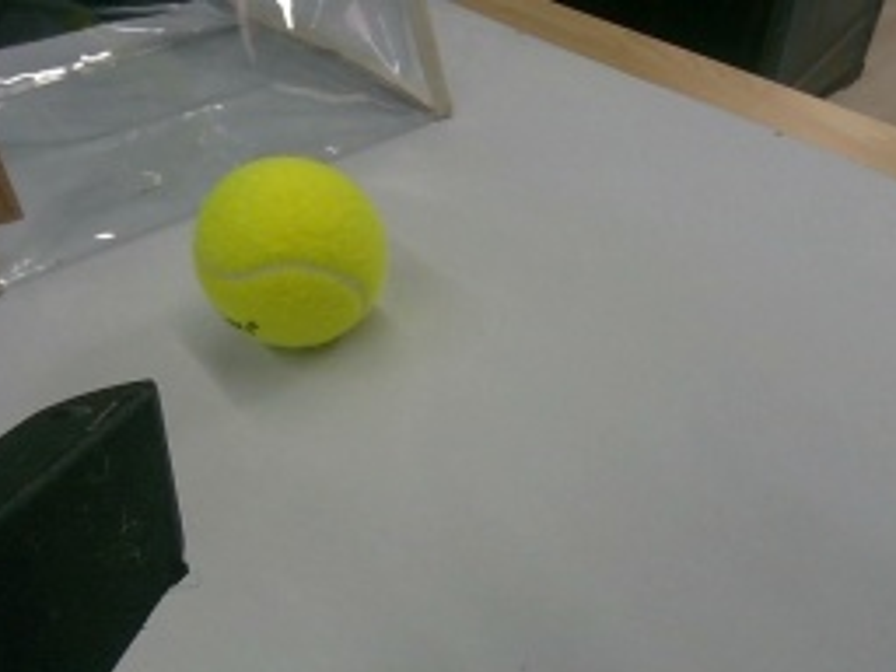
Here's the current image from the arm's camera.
[request] Guess how far the ball is from the lens.
A. 24.2 centimeters
B. 16.4 centimeters
C. 35.6 centimeters
[reply] A.
[request] I'd like to know the width of the ball.
A. 3.9 centimeters
B. 6.3 centimeters
[reply] B.
